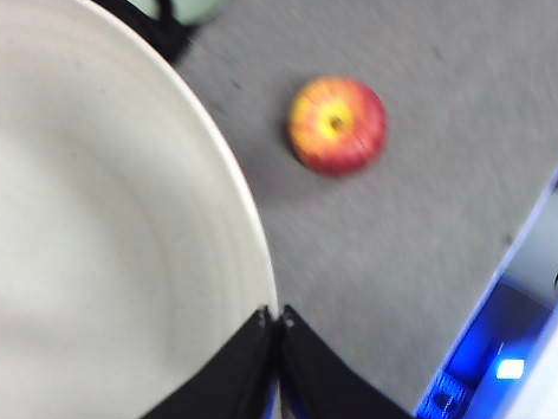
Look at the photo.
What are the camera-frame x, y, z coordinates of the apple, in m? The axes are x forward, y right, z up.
0.413, 0.049, 0.076
